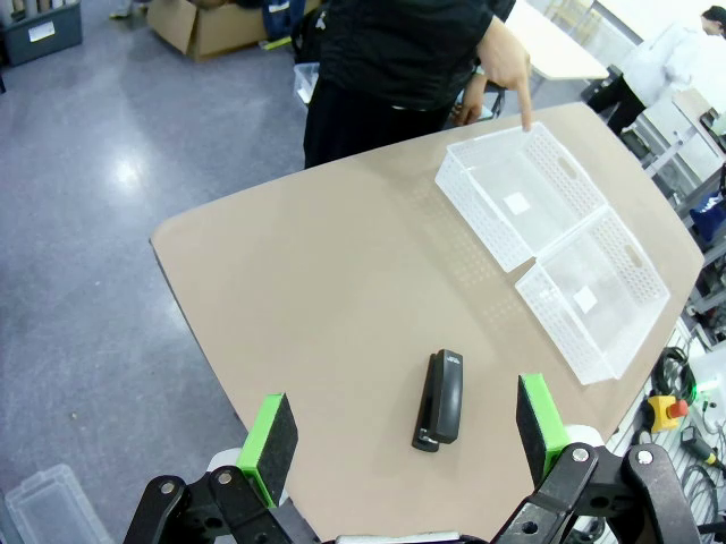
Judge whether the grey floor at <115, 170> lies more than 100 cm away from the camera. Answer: yes
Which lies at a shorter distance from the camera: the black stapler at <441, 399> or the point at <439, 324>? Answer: the black stapler at <441, 399>
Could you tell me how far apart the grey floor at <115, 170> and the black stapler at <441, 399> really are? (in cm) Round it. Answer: 164 cm
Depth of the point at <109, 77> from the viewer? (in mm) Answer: 1698 mm
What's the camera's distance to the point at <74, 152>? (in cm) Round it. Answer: 145 cm
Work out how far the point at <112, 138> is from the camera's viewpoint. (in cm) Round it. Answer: 154 cm
